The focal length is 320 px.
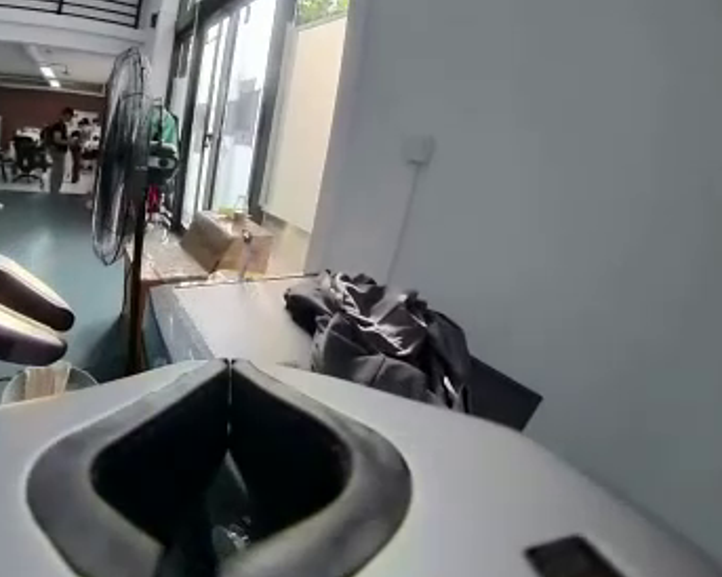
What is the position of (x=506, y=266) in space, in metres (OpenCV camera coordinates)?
(0.371, -0.044, 0.851)

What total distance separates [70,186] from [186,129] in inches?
104.52

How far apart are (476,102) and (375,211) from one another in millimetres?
464

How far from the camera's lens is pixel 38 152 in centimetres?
295.1

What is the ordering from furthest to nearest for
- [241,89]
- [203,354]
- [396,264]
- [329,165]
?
[241,89]
[329,165]
[396,264]
[203,354]

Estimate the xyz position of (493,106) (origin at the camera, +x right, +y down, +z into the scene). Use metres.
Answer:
(0.380, -0.445, 0.782)

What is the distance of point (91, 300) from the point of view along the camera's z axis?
1.63 meters

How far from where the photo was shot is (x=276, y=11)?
1.61m

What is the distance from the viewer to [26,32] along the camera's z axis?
5.529 feet

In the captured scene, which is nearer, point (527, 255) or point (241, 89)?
point (527, 255)

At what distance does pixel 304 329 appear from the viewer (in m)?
0.61

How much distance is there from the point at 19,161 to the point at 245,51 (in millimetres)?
4525

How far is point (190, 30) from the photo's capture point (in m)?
2.56

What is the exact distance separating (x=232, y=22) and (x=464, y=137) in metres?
2.62

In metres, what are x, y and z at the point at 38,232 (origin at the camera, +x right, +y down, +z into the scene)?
(-3.115, -0.369, 2.057)

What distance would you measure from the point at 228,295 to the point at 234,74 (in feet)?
8.02

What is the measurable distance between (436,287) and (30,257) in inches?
114.02

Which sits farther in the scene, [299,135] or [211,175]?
[211,175]

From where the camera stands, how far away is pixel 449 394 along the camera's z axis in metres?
0.49

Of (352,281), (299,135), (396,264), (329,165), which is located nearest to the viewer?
(352,281)

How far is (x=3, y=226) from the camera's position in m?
1.84

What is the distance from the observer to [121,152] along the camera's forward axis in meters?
0.77

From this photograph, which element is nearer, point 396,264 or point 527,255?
point 527,255
